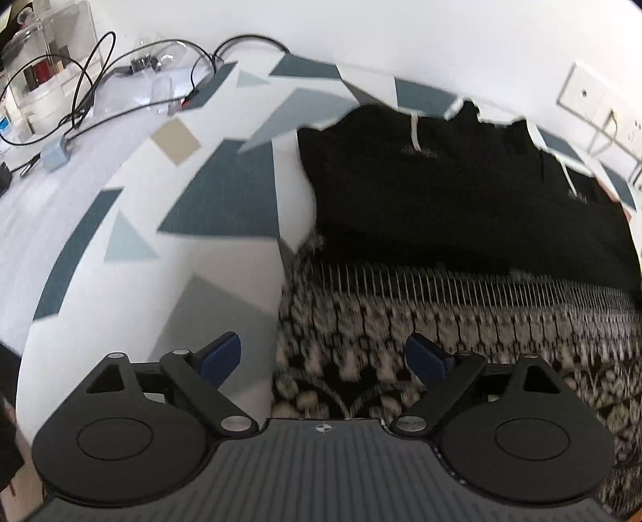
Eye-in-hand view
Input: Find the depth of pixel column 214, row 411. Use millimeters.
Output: approx. 64 millimeters
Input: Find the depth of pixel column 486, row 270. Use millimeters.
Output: approx. 212 millimeters
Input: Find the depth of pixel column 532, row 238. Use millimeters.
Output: approx. 224 millimeters
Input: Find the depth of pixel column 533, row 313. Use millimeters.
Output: approx. 195 millimeters
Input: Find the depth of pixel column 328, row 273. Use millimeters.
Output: approx. 204 millimeters
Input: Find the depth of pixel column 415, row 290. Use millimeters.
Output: approx. 202 millimeters
